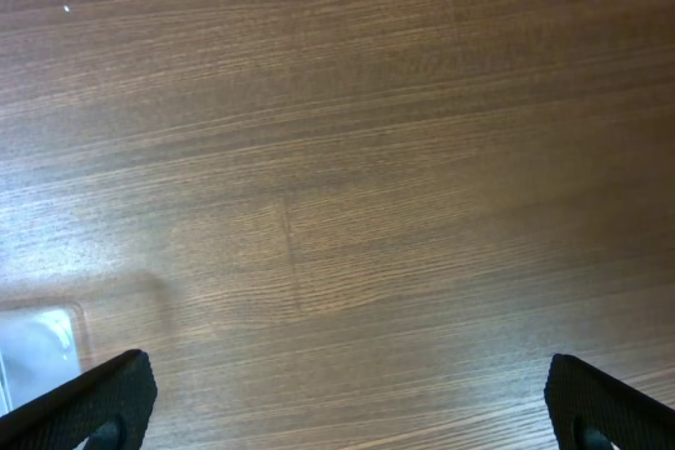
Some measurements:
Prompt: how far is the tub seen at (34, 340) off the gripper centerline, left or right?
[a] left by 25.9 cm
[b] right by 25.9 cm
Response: a

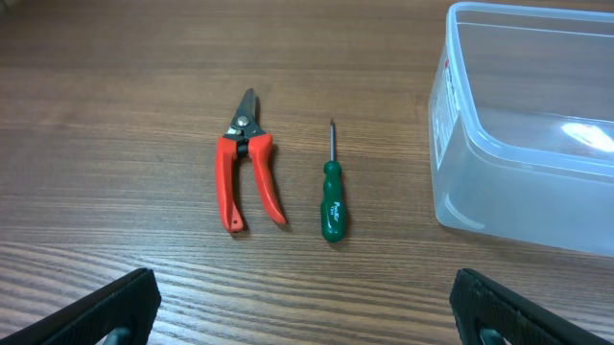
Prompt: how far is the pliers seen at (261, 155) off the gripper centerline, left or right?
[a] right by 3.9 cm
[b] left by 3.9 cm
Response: b

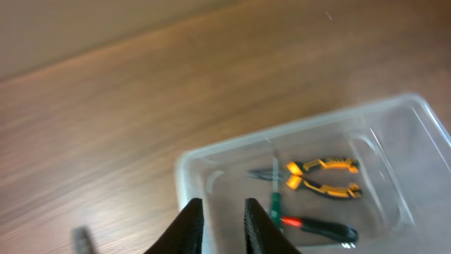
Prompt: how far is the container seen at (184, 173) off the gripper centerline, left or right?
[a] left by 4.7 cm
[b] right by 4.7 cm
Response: a

